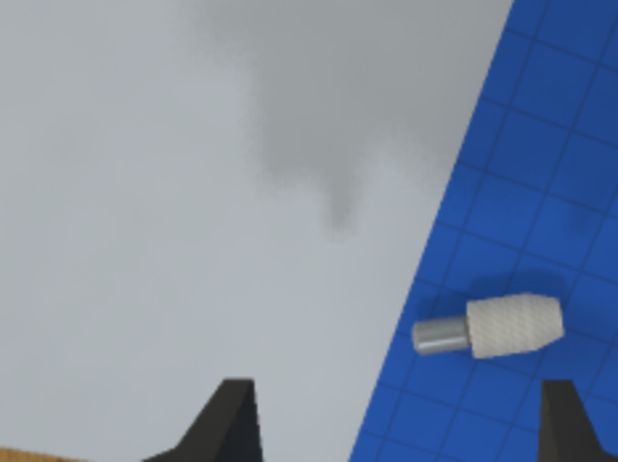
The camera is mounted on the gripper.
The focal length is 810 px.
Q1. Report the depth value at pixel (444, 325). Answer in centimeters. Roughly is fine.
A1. 19 cm

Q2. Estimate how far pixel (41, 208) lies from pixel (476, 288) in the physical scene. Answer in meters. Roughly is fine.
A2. 0.11 m

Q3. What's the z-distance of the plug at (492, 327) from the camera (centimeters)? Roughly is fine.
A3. 18 cm

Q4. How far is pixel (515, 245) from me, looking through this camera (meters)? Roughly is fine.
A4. 0.19 m

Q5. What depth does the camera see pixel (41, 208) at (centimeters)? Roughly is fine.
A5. 21 cm

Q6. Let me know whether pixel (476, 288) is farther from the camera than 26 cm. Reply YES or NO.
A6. NO

